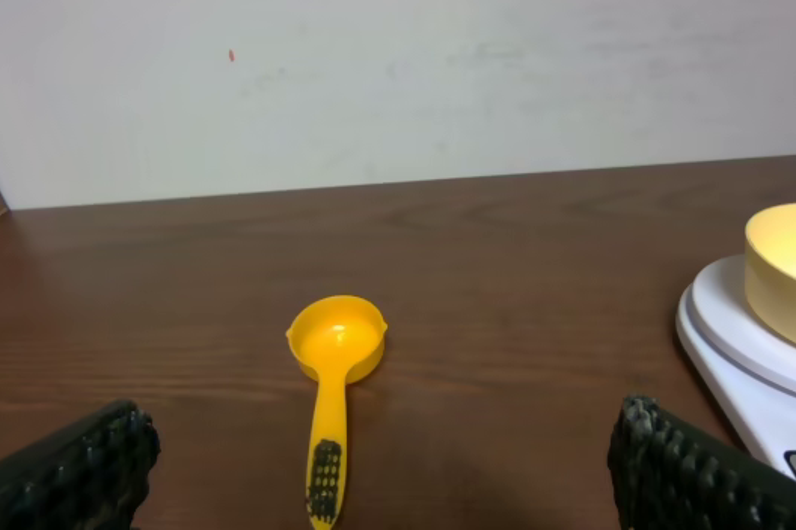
### Determine whether the scoop @ (330, 395) is within 43 centimetres of the end-effector fingertips.
Options: Yes | No
Yes

